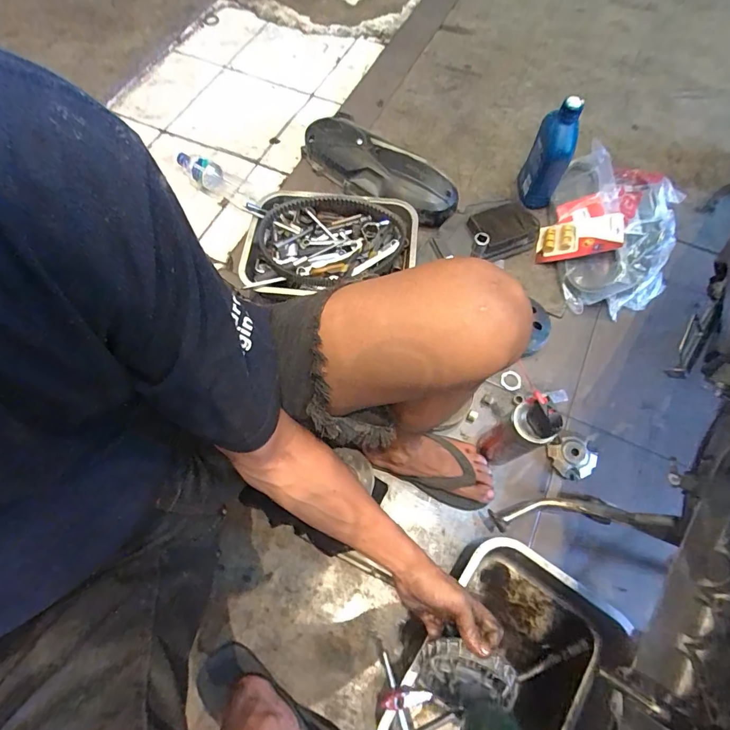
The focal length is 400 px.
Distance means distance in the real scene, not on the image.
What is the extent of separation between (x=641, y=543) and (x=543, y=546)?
17.9 centimetres

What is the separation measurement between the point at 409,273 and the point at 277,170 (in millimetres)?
970

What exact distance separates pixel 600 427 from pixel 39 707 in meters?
0.87

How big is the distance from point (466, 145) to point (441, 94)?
7.09 inches

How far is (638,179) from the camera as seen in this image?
38.56 inches

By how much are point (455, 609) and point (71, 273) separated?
0.49 m

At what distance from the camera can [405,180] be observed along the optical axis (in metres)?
0.95

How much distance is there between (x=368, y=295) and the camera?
0.34 metres

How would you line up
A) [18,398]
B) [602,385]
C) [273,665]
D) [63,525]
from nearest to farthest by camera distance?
[18,398]
[63,525]
[273,665]
[602,385]

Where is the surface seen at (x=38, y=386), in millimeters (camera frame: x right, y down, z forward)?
(-180, 12, 220)

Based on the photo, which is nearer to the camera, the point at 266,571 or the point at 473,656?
the point at 473,656

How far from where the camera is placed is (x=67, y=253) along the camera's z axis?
0.18 m

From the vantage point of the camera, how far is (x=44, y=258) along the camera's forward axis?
177 millimetres

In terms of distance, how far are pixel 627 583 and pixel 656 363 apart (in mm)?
437

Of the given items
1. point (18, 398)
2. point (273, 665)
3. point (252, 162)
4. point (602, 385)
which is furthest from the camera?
point (252, 162)

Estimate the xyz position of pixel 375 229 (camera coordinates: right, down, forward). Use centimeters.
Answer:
(2.5, -31.7, 93.5)

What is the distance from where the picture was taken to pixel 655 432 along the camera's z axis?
79.4cm

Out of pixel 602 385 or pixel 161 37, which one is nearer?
pixel 602 385

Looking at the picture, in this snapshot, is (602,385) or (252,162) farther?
(252,162)

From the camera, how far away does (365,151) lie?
100.4 cm

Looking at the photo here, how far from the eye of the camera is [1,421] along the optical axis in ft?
0.71

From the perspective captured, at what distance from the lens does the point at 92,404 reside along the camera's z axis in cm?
25.4

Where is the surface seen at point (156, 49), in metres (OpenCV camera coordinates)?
(-0.719, -1.085, 1.376)
